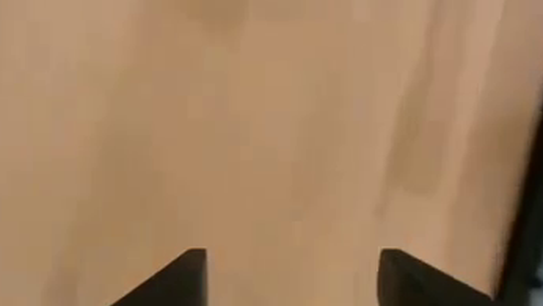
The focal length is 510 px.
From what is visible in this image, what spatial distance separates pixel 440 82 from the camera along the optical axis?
0.294m

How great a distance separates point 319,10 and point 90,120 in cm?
12.6

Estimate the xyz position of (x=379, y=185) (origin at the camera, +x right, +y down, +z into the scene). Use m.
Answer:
(0.056, 0.018, 0.275)

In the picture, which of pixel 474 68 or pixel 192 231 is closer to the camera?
pixel 192 231

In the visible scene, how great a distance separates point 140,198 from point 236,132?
0.180 ft

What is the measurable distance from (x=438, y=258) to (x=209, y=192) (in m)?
0.141

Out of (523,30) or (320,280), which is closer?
(320,280)

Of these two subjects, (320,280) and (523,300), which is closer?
(320,280)

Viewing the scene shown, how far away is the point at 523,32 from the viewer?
0.321 m

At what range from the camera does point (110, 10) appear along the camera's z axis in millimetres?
218

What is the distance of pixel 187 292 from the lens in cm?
8.1

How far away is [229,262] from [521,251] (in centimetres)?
18.5

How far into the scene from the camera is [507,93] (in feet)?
1.032

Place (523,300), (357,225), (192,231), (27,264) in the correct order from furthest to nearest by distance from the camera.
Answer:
(523,300), (357,225), (192,231), (27,264)

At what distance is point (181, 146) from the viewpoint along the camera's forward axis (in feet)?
0.755

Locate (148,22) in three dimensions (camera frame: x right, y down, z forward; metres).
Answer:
(-0.055, -0.058, 0.225)

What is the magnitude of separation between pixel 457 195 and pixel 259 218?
4.84 inches

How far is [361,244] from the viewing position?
0.269 m

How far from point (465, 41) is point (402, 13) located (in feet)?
0.149

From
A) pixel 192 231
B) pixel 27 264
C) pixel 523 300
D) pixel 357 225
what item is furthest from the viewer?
pixel 523 300

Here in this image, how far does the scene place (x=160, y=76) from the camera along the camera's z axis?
0.227 m

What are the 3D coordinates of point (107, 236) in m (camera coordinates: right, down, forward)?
(-0.071, 0.036, 0.214)

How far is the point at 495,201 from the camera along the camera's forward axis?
0.309 metres
